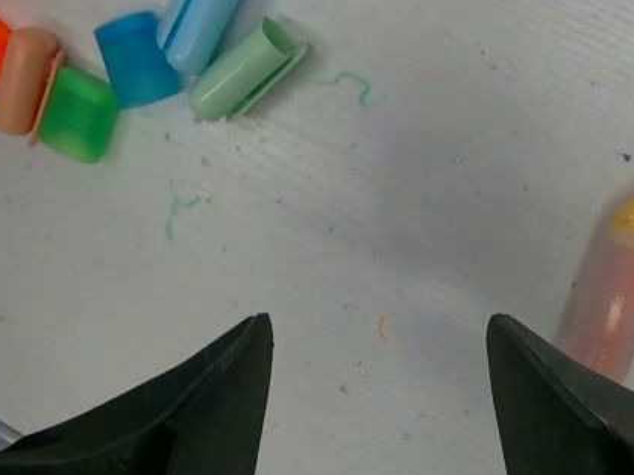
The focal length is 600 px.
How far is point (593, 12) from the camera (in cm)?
19.2
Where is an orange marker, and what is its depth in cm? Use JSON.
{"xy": [612, 302], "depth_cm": 19.9}
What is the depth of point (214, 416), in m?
0.10
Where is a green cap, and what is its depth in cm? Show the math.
Location: (79, 110)
Edges: (66, 155), (93, 76)
Size in pixels = sqrt((93 - 66)**2 + (155 - 76)**2) = 83 px
True size ~ 3.3 cm
Distance = focal length * true size / size in pixels = 600 * 3.3 / 83 = 23.9 cm
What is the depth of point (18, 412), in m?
0.29
